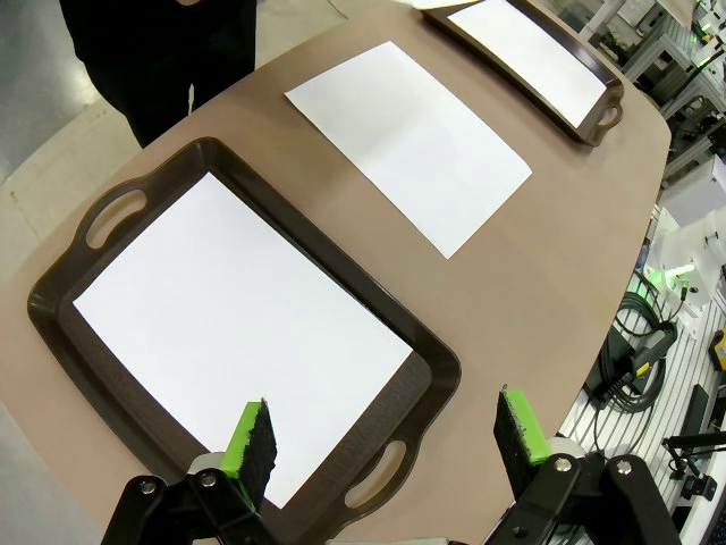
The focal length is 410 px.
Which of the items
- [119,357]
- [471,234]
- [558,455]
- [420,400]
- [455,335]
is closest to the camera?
[558,455]

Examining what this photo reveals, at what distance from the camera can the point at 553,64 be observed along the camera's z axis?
653 mm

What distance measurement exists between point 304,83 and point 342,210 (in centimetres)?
19.7

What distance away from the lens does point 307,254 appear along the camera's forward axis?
0.427 m

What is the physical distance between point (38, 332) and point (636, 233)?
2.765ft

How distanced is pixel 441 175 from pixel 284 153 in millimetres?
200

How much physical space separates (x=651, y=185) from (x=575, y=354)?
42.4 centimetres

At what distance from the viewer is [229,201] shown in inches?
16.74

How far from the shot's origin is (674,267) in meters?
0.723

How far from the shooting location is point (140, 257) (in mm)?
385

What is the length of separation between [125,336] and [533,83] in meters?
0.711

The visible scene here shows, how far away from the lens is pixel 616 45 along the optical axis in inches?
79.93

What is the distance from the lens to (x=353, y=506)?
36.0 centimetres

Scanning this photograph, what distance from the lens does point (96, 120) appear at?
1370 mm

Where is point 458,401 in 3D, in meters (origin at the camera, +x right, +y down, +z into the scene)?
(0.105, 0.135, 0.425)

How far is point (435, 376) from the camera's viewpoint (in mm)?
419

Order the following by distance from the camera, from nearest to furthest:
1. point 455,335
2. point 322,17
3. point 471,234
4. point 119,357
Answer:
point 119,357, point 455,335, point 471,234, point 322,17

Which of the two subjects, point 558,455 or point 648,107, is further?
point 648,107

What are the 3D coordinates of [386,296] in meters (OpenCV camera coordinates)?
(0.024, 0.020, 0.419)

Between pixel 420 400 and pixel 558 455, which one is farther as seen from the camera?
pixel 420 400

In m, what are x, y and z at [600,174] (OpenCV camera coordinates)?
(0.402, -0.173, 0.598)

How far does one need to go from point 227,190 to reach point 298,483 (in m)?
0.314

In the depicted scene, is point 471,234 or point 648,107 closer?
point 471,234
